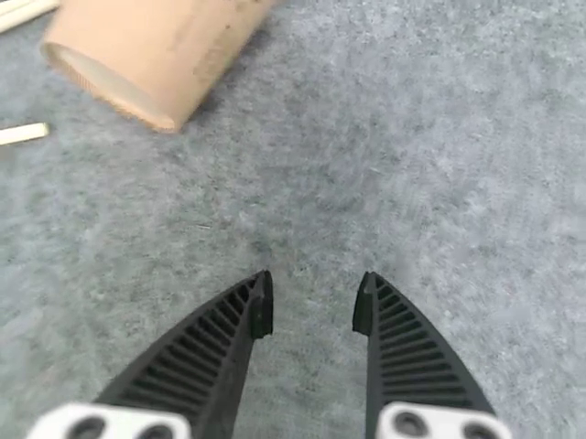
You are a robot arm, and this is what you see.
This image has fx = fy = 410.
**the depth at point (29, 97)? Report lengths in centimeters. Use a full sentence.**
Relative to the camera, point (29, 97) sits at a depth of 18.2 centimeters.

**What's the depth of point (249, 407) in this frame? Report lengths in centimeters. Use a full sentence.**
The depth of point (249, 407) is 15.3 centimeters.

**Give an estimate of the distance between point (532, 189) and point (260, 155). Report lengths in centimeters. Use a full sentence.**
Point (532, 189) and point (260, 155) are 12.6 centimeters apart.

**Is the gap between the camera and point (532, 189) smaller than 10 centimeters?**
No

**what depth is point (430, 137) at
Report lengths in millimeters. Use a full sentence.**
The range from the camera to point (430, 137) is 196 millimeters.

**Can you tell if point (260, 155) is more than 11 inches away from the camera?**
No

